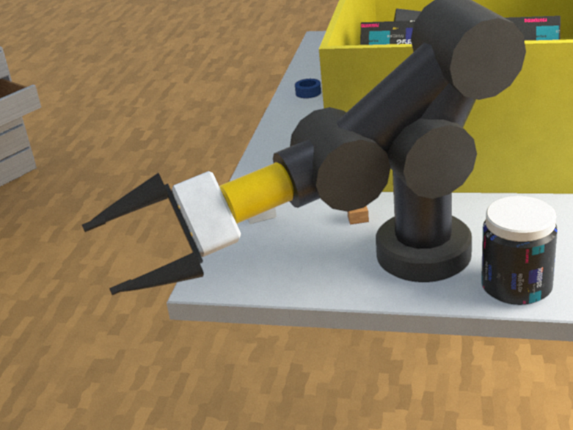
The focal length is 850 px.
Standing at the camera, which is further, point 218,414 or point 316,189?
point 218,414

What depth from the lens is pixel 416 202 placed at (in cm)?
100.8

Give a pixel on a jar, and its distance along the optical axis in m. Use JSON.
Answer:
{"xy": [519, 250], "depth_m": 0.941}

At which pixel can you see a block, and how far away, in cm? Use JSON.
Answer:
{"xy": [358, 216], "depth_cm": 116.3}

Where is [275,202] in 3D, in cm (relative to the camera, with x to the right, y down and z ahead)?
(-1.3, -1.5, 97.9)

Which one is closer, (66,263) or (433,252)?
(433,252)

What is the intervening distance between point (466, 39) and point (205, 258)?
0.450 m

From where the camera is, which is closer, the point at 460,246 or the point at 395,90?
the point at 395,90

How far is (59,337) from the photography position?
2123mm

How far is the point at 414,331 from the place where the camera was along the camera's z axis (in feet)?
3.301

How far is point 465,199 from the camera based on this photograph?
3.925 ft

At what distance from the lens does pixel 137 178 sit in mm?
2796

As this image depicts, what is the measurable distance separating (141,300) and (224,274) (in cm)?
116.8

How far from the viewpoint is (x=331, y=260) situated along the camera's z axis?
1.102 metres

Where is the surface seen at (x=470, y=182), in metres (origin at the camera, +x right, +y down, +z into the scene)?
(0.258, -0.046, 1.200)

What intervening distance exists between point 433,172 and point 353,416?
0.951 meters

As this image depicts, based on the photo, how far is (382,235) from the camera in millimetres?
1076

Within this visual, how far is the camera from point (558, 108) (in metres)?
1.118

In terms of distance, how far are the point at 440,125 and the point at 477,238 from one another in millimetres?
225
